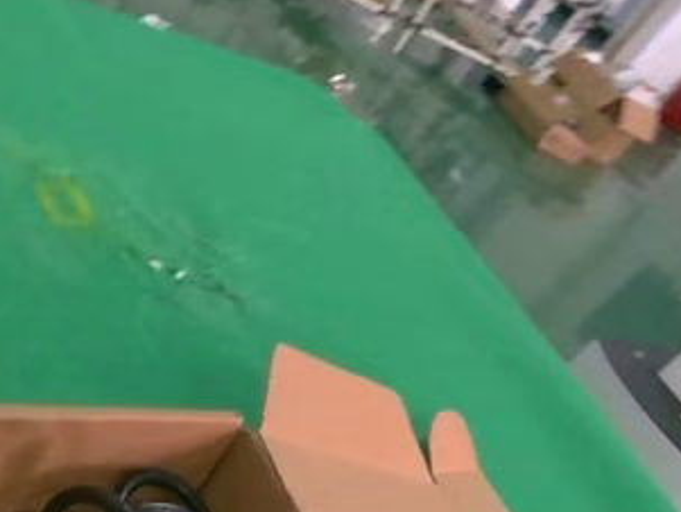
1. What is the distance between the camera and the spot at [451, 137]?
A. 8.1 metres
B. 4.2 metres
B
2. I'm wondering how far the spot at [661, 363] is from the spot at [451, 137].
A. 1.2 metres
B. 2.0 metres
B
3. Need depth of the spot at [383, 261] from the camera.
A. 0.7 metres
B. 1.0 metres
A
4. closer one? the spot at [661, 363] / the spot at [259, 225]
A. the spot at [661, 363]
B. the spot at [259, 225]
B
